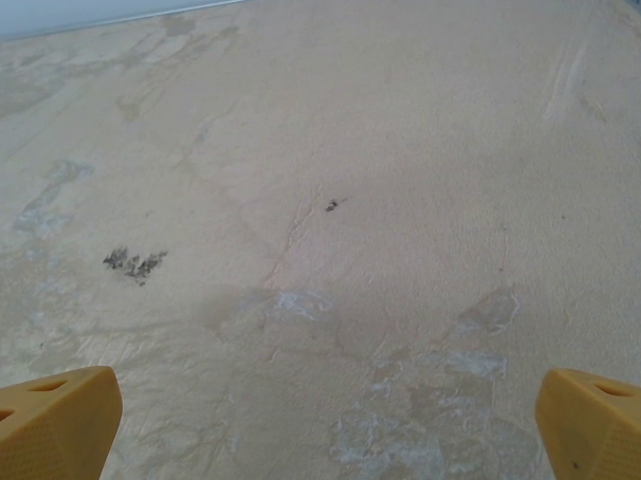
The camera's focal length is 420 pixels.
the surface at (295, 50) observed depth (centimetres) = 30.0
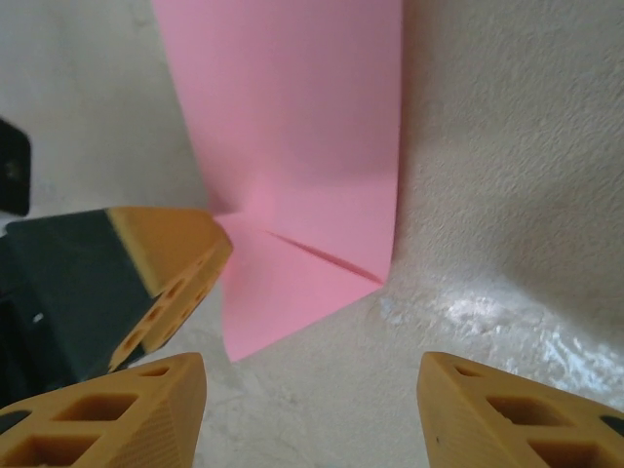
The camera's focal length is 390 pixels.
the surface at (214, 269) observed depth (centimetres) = 17.9
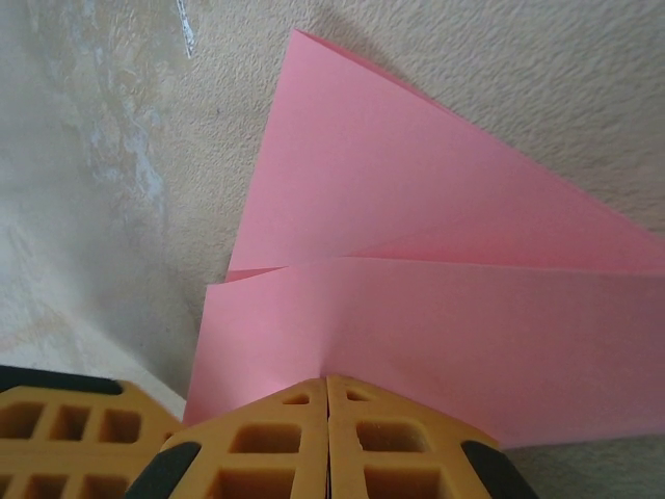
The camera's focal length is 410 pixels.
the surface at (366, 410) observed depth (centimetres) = 7.4
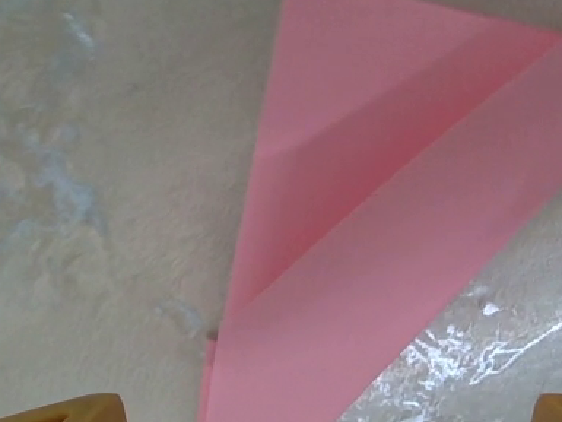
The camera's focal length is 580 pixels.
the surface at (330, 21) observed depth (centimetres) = 12.8
